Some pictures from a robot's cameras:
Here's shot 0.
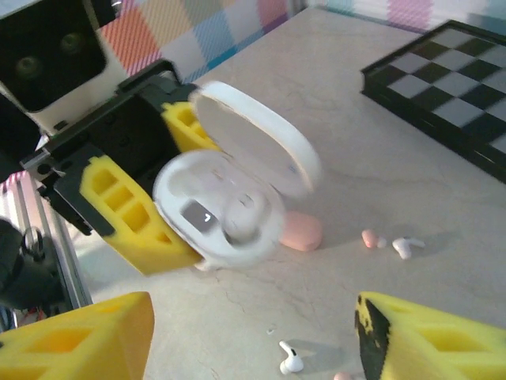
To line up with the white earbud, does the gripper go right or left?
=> right
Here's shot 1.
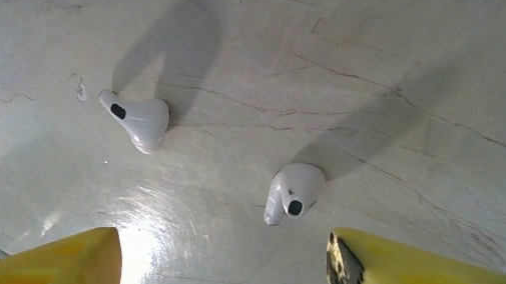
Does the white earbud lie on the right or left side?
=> left
